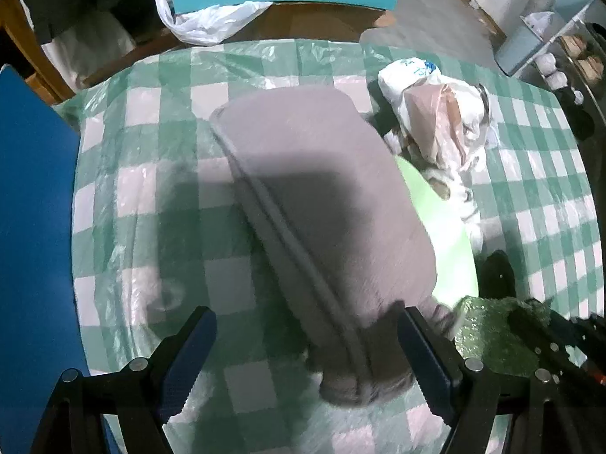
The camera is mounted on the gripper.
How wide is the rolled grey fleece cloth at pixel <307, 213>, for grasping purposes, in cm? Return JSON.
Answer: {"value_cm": 8.7}
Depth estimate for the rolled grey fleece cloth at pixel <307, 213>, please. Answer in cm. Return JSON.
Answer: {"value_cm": 14.1}
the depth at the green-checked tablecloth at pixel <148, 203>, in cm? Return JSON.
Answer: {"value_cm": 15.4}
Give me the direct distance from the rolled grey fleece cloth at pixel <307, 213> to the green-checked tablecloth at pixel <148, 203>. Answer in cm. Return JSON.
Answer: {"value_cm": 10.4}
